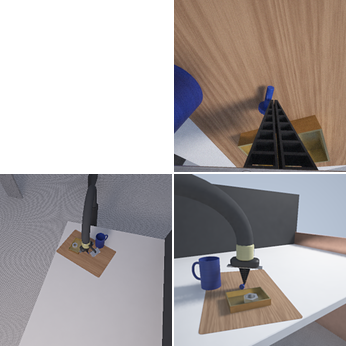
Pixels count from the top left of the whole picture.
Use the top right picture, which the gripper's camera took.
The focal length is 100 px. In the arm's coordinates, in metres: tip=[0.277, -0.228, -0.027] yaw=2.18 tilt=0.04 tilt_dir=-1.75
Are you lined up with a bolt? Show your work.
Bolt: at (267, 100)
Where the gripper would land: (273, 94)
Offset right in the image ≈ -0.006 m
Offset up in the image ≈ 0.000 m
Image right, in the arm's axes = (cos(yaw), sin(yaw)) = (cos(2.18), sin(2.18)) = (-0.572, 0.820)
Image up, in the arm's axes = (-sin(yaw), cos(yaw)) = (-0.820, -0.572)
Move = offset right × image right + offset up × image up = -0.006 × (-0.572, 0.820) + 0.000 × (-0.820, -0.572) = (0.003, -0.005) m
Goal = tip + move = (0.277, -0.228) + (0.003, -0.005) = (0.280, -0.233) m
Distance to move = √(0.003² + (-0.005)²) = 0.006 m
Lined up (within 0.02 m)? 0.006 < 0.02, so yes
